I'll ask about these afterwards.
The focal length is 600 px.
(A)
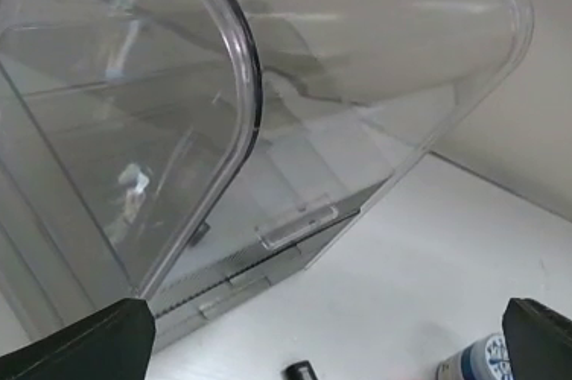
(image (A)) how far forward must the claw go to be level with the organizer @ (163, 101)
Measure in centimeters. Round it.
Approx. 11 cm.
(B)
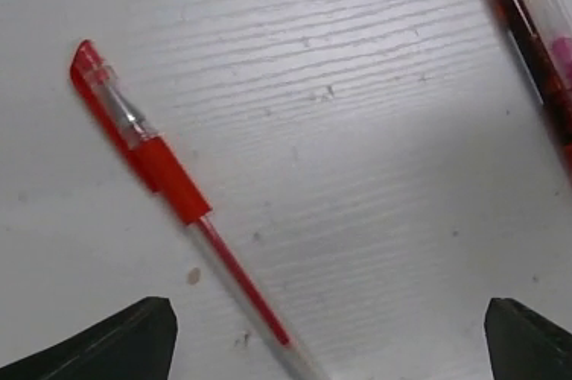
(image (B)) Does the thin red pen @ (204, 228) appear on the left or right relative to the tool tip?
Left.
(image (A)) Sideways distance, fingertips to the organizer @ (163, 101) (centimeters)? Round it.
Left: 7 cm.
